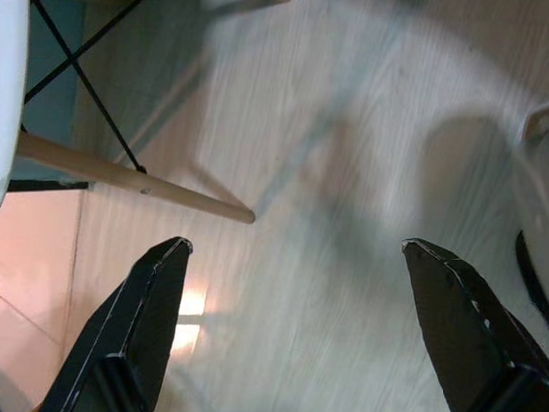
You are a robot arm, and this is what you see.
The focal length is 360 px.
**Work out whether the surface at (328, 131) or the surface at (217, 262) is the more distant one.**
the surface at (217, 262)

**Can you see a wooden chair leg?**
yep

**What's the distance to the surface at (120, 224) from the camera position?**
about 0.725 m

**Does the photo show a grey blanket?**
nope

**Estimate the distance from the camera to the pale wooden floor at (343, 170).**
about 0.506 m

